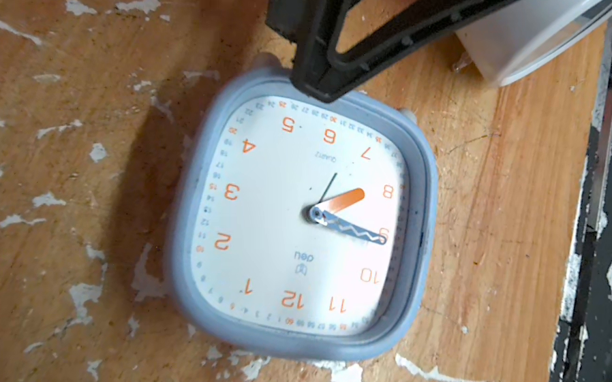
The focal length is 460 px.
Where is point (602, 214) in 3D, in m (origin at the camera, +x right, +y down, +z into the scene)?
(0.177, 0.013, 0.249)

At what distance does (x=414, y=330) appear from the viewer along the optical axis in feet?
0.67

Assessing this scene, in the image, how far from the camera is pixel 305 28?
5.59 inches

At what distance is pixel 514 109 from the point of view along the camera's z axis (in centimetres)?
23.8

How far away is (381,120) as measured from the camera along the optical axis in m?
0.18

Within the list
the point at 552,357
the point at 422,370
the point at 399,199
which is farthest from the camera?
the point at 552,357

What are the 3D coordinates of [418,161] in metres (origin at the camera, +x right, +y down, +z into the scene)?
(0.046, -0.011, 0.179)

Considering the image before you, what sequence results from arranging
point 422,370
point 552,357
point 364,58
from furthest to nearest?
point 552,357, point 422,370, point 364,58

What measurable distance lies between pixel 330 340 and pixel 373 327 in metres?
0.02

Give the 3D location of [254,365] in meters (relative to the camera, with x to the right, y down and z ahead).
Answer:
(-0.018, 0.063, 0.182)

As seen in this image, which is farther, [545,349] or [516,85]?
[516,85]

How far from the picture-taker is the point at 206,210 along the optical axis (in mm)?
158

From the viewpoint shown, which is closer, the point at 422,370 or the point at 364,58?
the point at 364,58

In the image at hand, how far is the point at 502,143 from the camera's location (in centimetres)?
23.3

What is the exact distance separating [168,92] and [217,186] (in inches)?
1.98

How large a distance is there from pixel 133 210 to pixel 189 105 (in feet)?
0.14

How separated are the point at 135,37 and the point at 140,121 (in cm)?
3.1

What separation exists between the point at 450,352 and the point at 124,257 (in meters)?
0.14

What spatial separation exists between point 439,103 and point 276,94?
0.10 m

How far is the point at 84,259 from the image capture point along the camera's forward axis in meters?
0.17

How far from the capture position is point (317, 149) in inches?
6.72

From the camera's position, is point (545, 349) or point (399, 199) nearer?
point (399, 199)

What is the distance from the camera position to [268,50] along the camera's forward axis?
0.20 meters
